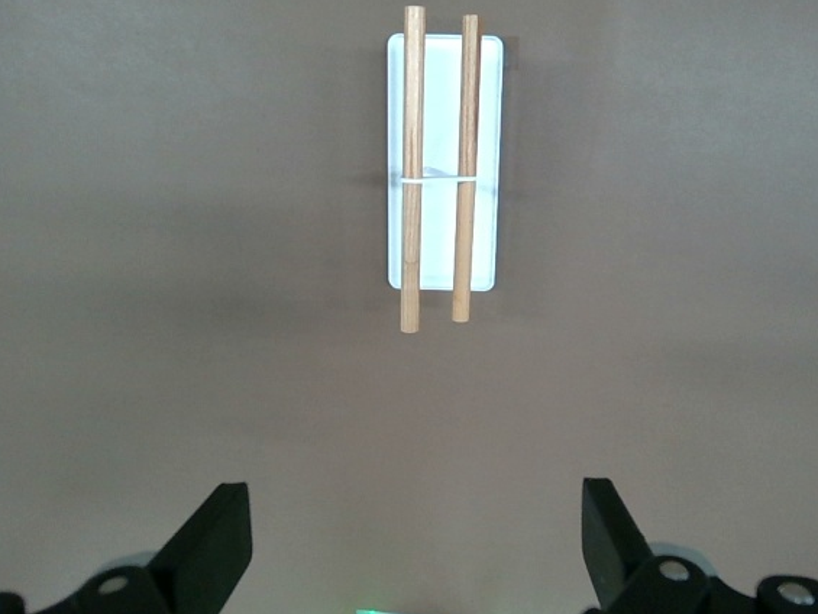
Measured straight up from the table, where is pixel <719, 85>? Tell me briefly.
Its height is 0.0 cm.
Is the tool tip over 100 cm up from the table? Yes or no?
No
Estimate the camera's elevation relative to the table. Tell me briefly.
It's 54.9 cm up.
